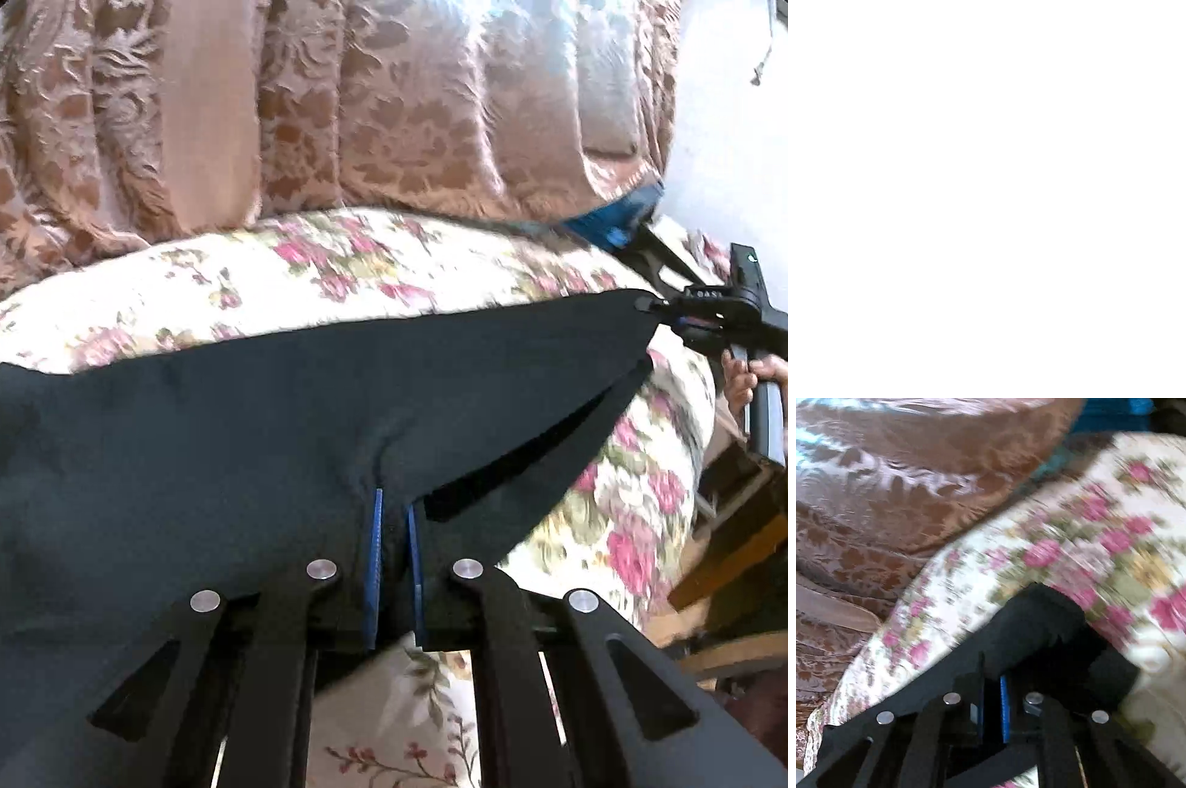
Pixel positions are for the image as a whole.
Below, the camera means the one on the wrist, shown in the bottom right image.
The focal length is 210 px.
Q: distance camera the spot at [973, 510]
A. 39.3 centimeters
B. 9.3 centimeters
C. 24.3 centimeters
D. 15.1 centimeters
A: A
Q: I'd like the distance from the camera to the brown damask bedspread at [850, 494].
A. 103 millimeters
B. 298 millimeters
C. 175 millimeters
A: B
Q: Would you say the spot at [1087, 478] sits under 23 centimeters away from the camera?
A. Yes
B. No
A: B
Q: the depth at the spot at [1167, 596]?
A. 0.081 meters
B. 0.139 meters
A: B
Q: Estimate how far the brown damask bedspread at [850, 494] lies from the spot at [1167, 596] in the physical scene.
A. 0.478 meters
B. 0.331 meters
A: A
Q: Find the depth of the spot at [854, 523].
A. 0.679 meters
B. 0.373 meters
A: B
